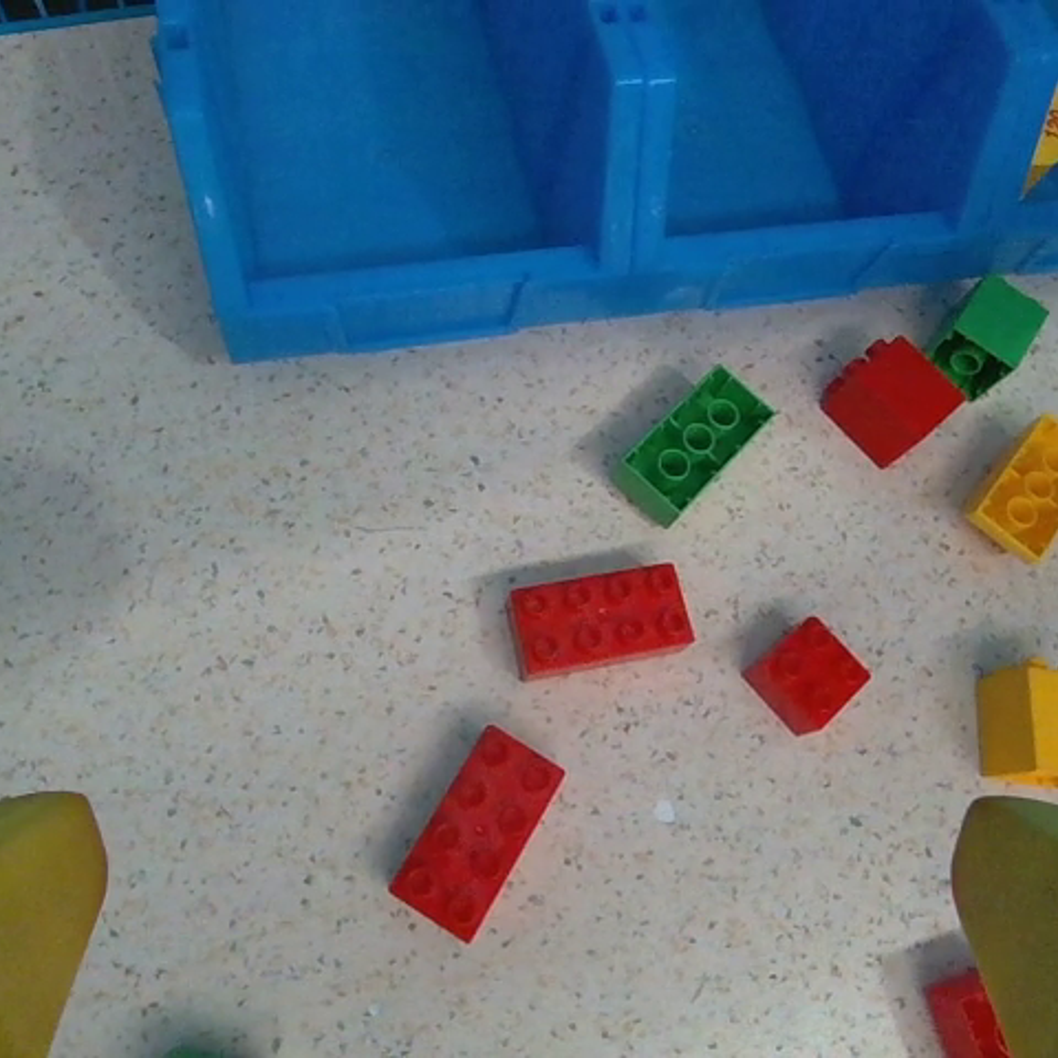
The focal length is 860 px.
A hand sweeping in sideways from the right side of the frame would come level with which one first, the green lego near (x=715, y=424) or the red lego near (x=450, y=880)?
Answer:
the green lego
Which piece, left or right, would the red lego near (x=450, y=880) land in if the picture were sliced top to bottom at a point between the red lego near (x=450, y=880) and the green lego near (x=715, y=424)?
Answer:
left
